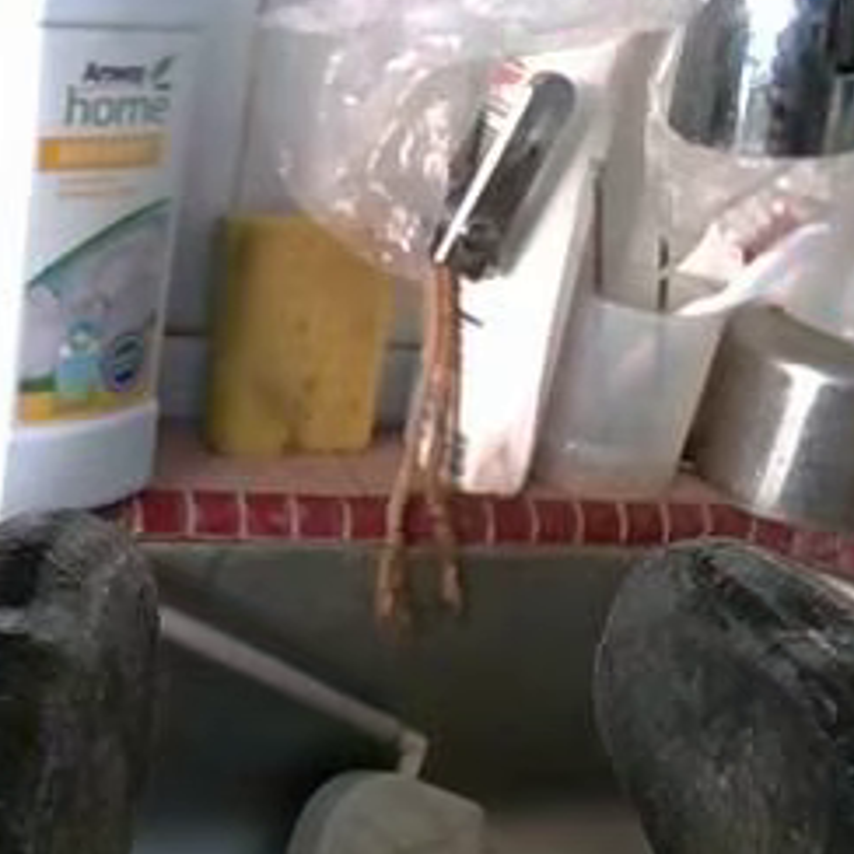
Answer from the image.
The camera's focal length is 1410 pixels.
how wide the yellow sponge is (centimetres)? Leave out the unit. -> 6.5
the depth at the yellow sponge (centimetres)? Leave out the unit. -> 53.1
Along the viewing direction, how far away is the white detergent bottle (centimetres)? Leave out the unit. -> 39.6
